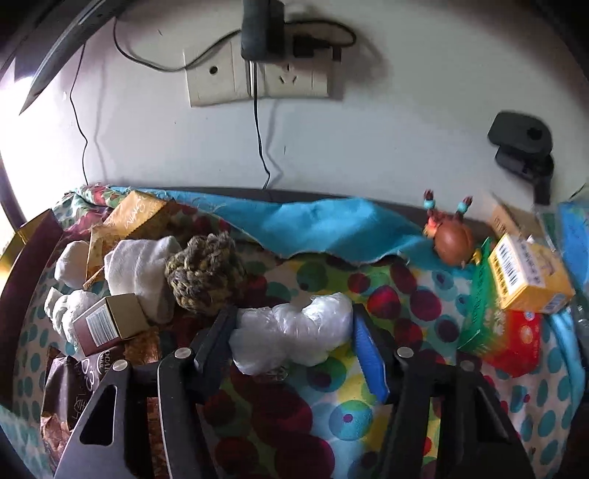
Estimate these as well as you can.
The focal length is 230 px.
Of pixel <249, 107> and the dotted cloth seen at <331, 397>, the one nearer the lens is the dotted cloth seen at <331, 397>.
Of the brown-yellow knit ball seen at <202, 276> and the small crab toy seen at <452, 240>, the one nearer the lens is the brown-yellow knit ball.
Of pixel <407, 366> and pixel <134, 208>, the one nearer the lens is pixel <407, 366>.
Of pixel <291, 236> and pixel <215, 280>, the one nearer the lens is pixel <215, 280>.
Of pixel <342, 367> and pixel <346, 63>, the one nearer the lens is pixel <342, 367>.
The brown-yellow knit ball seen at <202, 276> lies at a distance from the dotted cloth seen at <331, 397> of about 105 mm.
